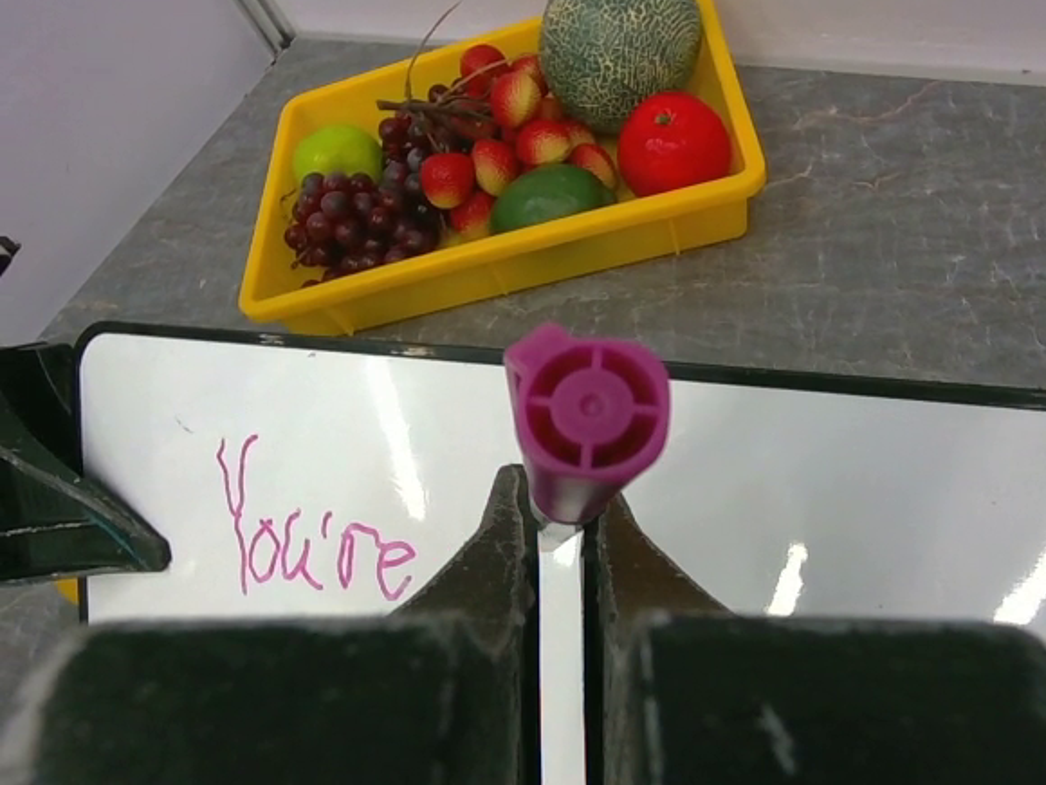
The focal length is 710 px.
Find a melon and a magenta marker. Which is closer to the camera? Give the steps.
Melon: at (619, 24), depth ≈ 46.7 cm
Magenta marker: at (590, 397), depth ≈ 6.1 cm
Compare the depths: 6.1 < 46.7
Answer: magenta marker
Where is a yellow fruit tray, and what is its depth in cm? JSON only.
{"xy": [639, 228], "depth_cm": 45.9}
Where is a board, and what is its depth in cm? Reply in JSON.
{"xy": [314, 471], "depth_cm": 28.0}
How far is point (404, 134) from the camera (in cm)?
56.9
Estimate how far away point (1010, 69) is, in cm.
49.8
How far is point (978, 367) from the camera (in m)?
0.39
